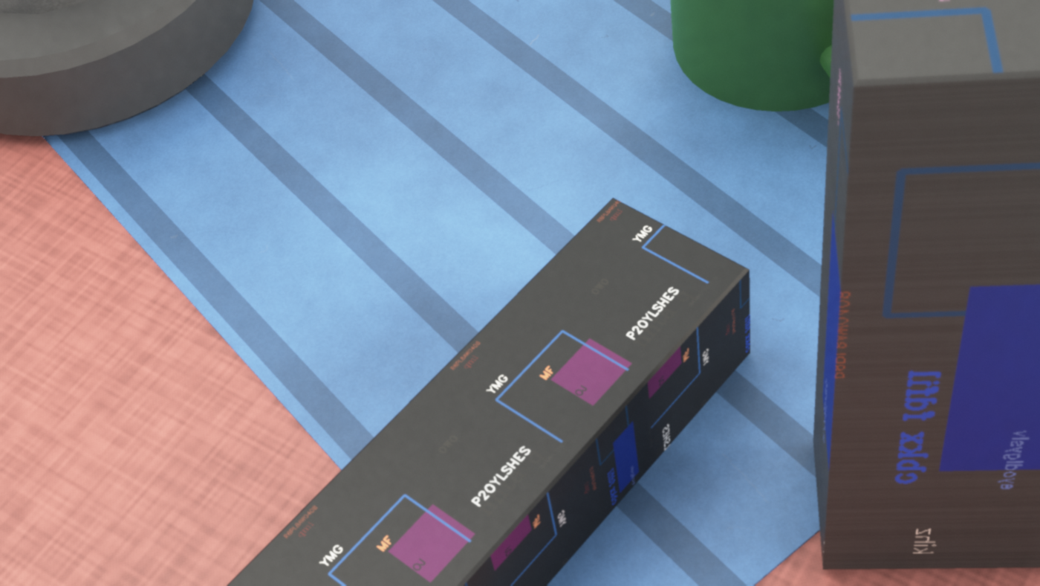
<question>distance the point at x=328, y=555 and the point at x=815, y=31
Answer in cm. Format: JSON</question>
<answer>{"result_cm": 21.9}</answer>
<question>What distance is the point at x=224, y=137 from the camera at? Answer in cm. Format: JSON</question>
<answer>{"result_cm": 50.9}</answer>
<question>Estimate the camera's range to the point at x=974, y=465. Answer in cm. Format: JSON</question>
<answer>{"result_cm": 34.1}</answer>
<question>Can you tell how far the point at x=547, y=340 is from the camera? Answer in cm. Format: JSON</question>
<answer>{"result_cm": 39.1}</answer>
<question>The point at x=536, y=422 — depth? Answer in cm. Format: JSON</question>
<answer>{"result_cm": 37.5}</answer>
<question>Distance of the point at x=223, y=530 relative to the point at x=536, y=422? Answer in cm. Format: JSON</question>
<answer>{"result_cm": 9.8}</answer>
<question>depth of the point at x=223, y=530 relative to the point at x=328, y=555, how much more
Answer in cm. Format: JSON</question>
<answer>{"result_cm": 5.4}</answer>
